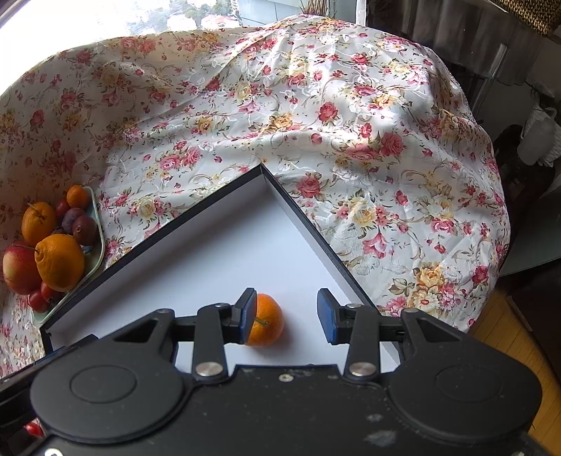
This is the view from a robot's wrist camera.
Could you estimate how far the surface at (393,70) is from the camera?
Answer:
Looking through the camera, the surface at (393,70) is about 25.9 cm away.
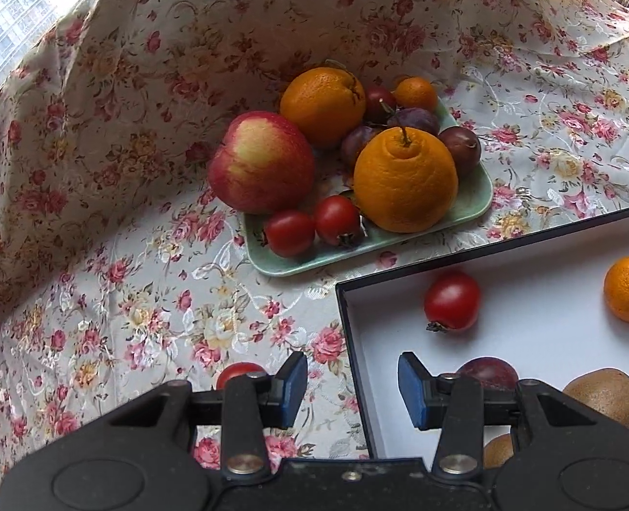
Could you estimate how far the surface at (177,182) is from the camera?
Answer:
Looking through the camera, the surface at (177,182) is about 33.2 cm away.
